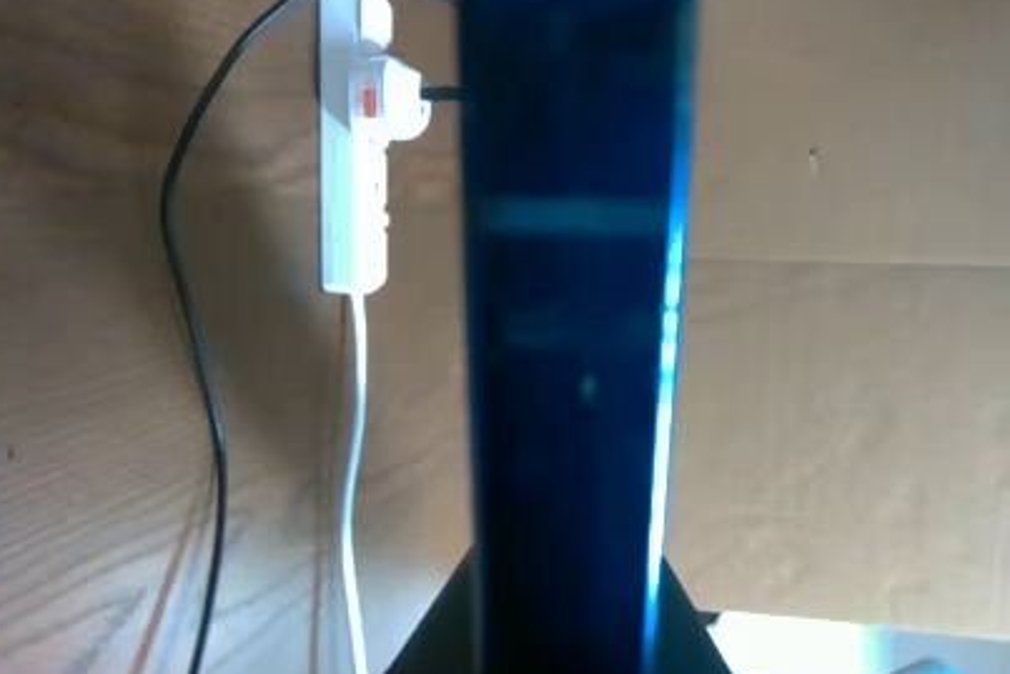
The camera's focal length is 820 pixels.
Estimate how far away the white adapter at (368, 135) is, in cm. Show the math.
Real size ≈ 6.1 cm
Endpoints: (322, 135), (419, 135)
Apparent size = 419 - 322 = 97 px
Distance from the camera = focal length · real size / apparent size = 820 · 6.1 / 97 = 51.6 cm
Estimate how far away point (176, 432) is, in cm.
38.4
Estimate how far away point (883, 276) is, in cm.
86.9
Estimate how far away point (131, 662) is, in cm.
35.6
